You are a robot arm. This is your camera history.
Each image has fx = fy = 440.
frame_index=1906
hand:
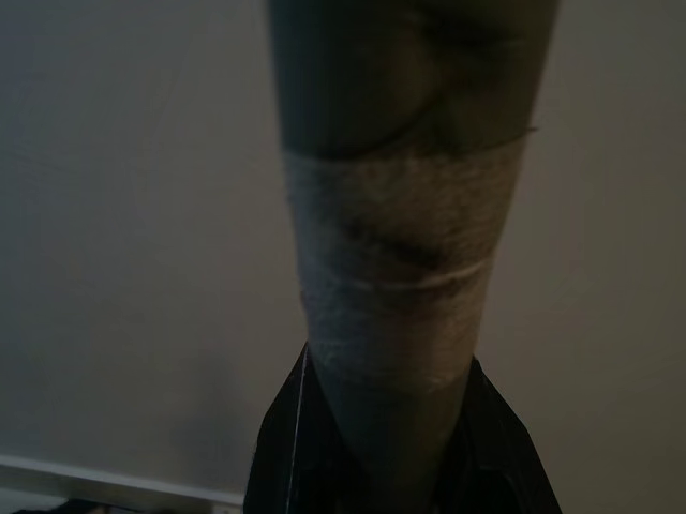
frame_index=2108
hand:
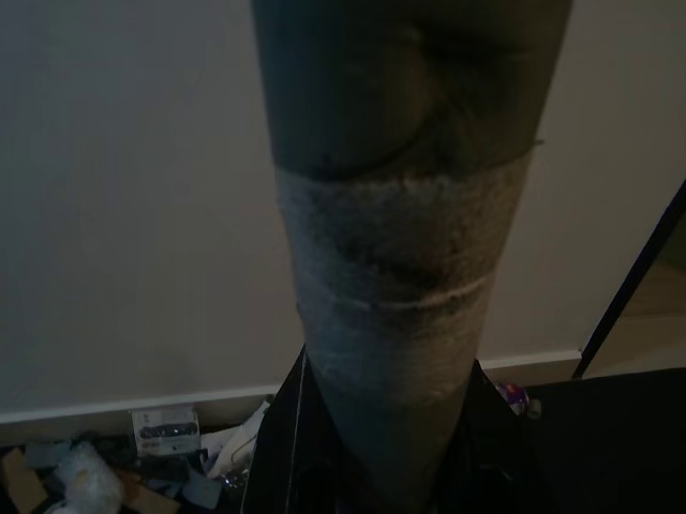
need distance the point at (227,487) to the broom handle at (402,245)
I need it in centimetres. Roughly 80.7 cm in a straight line.
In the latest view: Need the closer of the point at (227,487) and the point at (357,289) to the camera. The point at (357,289) sits closer.
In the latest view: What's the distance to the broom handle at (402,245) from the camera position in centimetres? Roughly 5.7 cm.
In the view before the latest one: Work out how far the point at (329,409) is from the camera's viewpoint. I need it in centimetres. Depth: 6.8 cm.
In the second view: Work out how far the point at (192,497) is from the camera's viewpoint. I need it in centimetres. I'd estimate 72.1 cm.
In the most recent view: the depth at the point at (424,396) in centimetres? Roughly 6.2 cm.
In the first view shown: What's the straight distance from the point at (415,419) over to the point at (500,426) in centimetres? My estimate is 1.4 cm.
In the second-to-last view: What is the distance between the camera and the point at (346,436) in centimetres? Looks like 6.7 cm.
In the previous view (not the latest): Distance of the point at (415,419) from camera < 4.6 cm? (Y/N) N
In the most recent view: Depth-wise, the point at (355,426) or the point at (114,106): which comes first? the point at (355,426)
